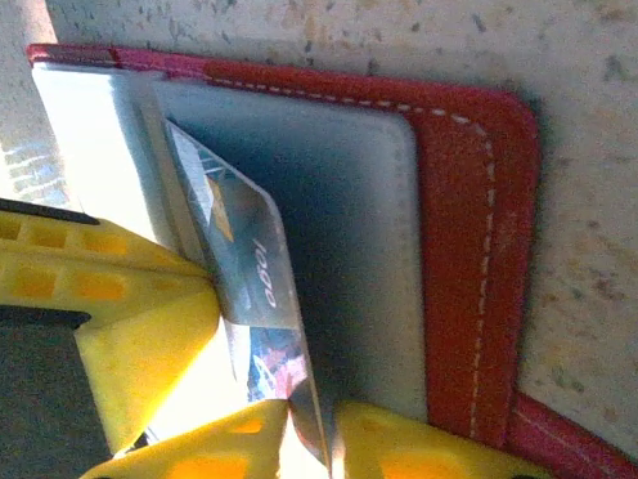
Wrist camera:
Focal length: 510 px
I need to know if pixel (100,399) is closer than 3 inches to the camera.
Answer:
no
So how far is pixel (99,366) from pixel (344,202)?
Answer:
2.3 inches
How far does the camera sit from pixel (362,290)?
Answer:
3.0 inches
